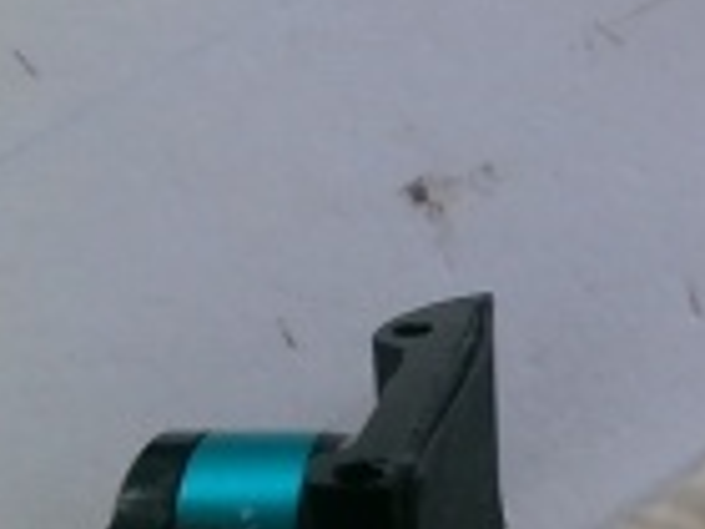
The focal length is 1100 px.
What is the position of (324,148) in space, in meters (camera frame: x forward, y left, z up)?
(0.157, 0.003, 0.016)

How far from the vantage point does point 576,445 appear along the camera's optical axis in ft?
0.425

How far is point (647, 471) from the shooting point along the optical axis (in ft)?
0.417

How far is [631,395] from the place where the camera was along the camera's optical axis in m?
0.133

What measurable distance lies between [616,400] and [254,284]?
48 millimetres

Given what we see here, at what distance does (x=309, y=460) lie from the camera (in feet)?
0.272

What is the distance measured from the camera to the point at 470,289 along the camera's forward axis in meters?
0.143

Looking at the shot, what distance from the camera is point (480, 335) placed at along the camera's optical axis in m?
0.095

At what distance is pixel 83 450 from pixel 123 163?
0.135ft

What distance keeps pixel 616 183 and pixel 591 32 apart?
29 mm

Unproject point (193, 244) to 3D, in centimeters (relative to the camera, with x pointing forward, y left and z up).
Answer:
(14.9, 1.9, 0.2)

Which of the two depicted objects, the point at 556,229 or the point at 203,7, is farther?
the point at 203,7

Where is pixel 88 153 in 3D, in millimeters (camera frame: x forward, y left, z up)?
(157, 33, 14)

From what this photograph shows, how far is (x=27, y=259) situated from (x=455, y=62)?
0.209 feet

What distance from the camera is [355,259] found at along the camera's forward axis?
14.6 centimetres

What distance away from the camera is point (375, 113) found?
0.524ft

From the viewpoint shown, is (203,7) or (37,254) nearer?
(37,254)

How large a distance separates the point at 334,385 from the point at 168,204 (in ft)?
0.113

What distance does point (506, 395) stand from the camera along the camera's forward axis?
134 mm
